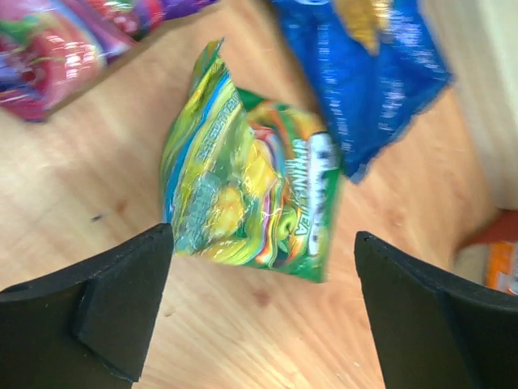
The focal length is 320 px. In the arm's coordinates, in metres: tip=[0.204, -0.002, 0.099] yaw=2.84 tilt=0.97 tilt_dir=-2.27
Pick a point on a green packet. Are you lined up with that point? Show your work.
Green packet: pixel (248, 166)
Where the gripper would land if lowered vertically: (235, 229)
Gap right in the picture ≈ 0.010 m
Gap up in the picture ≈ 0.036 m
Picture right, in the arm's axes = (cos(yaw), sin(yaw)) = (cos(2.84), sin(2.84)) = (-0.955, 0.297)
Picture up, in the arm's axes = (-sin(yaw), cos(yaw)) = (-0.297, -0.955)
Move = gap right * picture right + gap up * picture up = 0.010 * (-0.955, 0.297) + 0.036 * (-0.297, -0.955) = (-0.020, -0.031) m
Target = tip + move = (0.204, -0.002) + (-0.020, -0.031) = (0.184, -0.033) m
Length of the move = sqrt((-0.020)^2 + (-0.031)^2) = 0.037 m
Lined up (within 0.02 m)? 0.037 >= 0.02, so no
